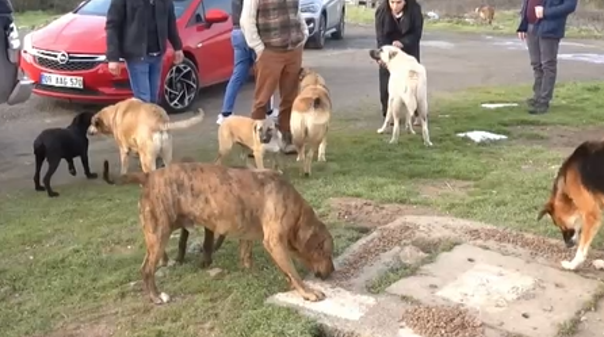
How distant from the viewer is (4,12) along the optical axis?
7571 millimetres

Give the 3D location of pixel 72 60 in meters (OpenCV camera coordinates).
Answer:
(-2.96, -1.39, 9.48)

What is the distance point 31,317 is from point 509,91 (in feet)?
31.6

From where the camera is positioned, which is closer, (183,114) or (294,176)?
(294,176)

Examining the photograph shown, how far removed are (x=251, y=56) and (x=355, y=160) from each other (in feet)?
5.72

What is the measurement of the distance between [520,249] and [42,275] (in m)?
3.12

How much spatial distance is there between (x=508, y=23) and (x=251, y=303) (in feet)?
96.1

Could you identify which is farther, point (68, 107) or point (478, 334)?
point (68, 107)

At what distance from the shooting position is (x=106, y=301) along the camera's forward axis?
4423mm

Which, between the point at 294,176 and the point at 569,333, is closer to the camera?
the point at 569,333

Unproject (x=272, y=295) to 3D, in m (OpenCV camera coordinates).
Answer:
(-0.17, 0.72, 4.34)

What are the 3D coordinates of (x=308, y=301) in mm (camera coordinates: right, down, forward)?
(30, 729, 4211)

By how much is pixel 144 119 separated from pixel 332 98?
5344 millimetres

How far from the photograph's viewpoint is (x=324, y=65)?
1496 cm

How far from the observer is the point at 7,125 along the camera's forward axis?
368 inches

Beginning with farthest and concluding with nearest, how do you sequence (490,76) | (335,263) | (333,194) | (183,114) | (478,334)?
(490,76)
(183,114)
(333,194)
(335,263)
(478,334)

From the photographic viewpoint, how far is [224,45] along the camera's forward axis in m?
11.0

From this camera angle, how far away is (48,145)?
21.5 feet

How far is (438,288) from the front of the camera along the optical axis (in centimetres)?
441

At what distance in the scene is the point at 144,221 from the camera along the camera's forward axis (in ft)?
14.4

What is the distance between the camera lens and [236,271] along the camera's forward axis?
4.77 meters

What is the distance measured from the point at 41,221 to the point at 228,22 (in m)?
5.78

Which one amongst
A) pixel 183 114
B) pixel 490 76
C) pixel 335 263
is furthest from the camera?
pixel 490 76
